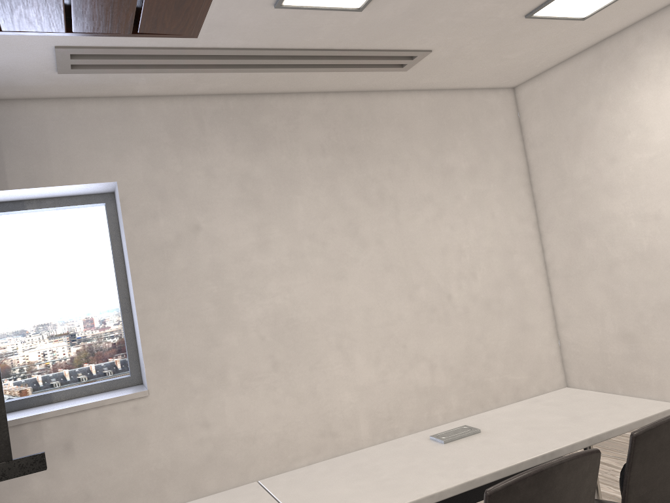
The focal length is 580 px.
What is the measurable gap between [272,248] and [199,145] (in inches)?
35.9

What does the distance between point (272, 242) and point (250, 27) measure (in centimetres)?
159

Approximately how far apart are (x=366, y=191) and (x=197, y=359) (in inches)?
72.8

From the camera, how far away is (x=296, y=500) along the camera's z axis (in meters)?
1.86

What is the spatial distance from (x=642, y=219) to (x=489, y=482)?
3.29 meters

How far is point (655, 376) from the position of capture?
4.45 m

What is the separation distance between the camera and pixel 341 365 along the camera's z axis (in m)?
4.45

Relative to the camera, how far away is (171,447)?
12.8ft

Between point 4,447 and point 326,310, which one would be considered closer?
point 4,447

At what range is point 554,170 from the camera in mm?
5097

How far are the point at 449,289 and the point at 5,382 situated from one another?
340 cm

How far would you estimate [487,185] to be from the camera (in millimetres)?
5178

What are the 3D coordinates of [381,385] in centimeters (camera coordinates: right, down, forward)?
(36, 105, 457)

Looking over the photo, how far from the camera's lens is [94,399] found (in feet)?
12.7

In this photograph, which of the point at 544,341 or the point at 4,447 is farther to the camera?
the point at 544,341

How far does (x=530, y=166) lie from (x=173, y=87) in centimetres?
324

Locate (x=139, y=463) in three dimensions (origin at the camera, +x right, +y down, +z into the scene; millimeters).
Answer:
(-1289, 1391, 3817)

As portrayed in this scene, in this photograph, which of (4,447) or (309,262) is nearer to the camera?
(4,447)

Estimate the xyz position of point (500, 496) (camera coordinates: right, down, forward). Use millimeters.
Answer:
(389, 575, 1366)

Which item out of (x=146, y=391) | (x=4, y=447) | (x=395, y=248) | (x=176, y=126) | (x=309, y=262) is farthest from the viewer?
(x=395, y=248)

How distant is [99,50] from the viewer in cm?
322

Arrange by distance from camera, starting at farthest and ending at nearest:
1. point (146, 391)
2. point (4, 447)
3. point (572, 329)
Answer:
point (572, 329), point (146, 391), point (4, 447)

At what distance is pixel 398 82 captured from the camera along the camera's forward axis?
470 centimetres
